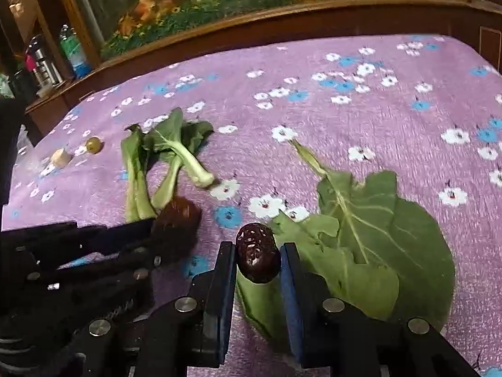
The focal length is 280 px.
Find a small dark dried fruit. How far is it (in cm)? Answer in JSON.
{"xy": [259, 258], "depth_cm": 11.3}
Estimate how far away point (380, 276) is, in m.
0.134
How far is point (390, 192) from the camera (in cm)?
16.8
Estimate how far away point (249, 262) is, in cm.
11.3
